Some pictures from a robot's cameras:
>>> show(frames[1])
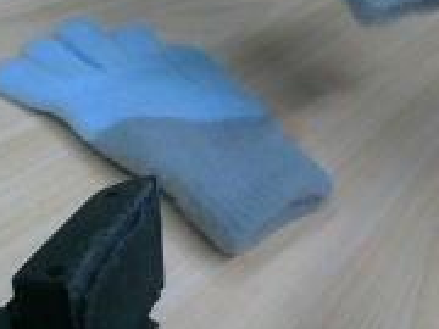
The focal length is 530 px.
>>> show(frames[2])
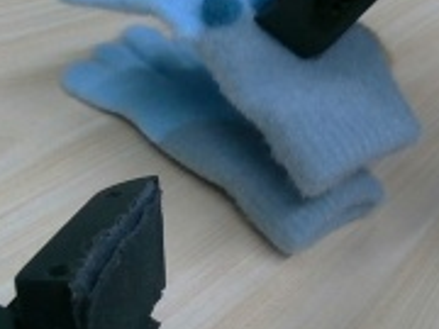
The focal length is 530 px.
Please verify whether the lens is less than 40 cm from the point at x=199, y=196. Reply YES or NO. YES.
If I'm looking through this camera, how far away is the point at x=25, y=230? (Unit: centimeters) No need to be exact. About 17 cm.
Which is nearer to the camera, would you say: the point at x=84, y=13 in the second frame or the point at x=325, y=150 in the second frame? The point at x=325, y=150 in the second frame.
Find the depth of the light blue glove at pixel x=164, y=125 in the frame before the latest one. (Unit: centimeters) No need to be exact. About 20 cm.
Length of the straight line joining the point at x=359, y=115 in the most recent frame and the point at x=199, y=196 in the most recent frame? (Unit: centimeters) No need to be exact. About 7 cm.
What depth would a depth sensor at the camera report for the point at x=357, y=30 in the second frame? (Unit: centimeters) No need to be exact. About 18 cm.
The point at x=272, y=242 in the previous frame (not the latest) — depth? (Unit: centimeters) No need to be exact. About 19 cm.
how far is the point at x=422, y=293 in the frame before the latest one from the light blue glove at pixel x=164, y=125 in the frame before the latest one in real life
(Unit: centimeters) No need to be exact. About 11 cm.
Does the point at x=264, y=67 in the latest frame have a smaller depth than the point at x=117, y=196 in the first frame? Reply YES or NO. NO.
